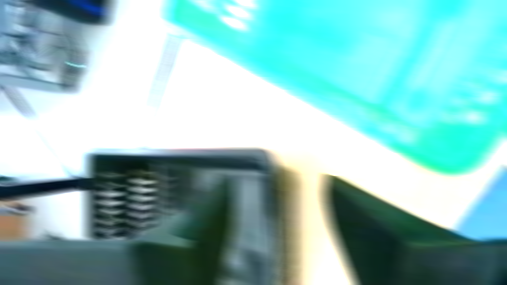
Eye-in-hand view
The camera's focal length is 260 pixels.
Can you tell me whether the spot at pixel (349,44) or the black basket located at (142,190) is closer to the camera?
the spot at pixel (349,44)
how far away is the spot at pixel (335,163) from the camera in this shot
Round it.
around 6 inches
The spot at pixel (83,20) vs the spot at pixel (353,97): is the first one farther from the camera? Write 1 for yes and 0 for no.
1
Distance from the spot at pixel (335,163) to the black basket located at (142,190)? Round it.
around 8 inches
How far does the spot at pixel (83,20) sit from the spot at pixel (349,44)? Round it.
around 86 inches
